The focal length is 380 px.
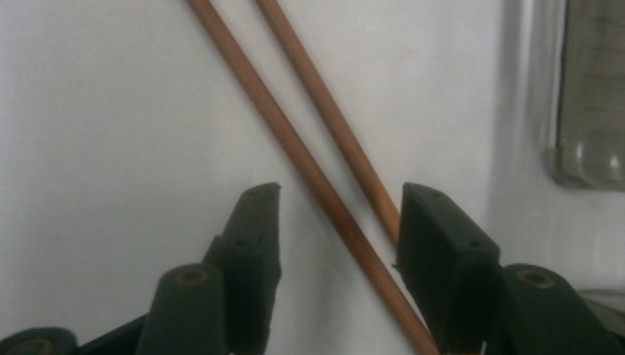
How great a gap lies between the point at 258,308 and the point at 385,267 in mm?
69

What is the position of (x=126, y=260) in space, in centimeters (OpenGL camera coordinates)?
(-5.8, -2.6, -11.7)

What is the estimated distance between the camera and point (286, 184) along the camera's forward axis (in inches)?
4.93

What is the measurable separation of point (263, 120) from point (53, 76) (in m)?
0.063

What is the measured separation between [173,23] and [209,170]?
0.151 ft

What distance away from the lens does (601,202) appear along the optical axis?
14.4 cm

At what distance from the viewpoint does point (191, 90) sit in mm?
119

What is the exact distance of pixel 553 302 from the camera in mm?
62

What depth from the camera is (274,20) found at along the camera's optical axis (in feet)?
0.400

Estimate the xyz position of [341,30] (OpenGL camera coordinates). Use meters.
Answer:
(0.009, 0.048, -0.127)

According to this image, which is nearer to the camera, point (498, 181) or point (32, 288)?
point (32, 288)

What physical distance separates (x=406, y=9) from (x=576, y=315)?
0.105 meters

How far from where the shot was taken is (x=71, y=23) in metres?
0.113

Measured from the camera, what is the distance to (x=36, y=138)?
112 millimetres

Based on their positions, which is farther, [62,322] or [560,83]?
[560,83]

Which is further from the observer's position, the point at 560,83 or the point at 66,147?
the point at 560,83

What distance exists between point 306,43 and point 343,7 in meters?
0.017

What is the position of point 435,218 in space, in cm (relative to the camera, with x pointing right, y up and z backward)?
(2.6, -0.9, -8.2)

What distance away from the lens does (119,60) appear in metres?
0.115

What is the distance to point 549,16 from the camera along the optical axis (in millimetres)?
138

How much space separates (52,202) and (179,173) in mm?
38
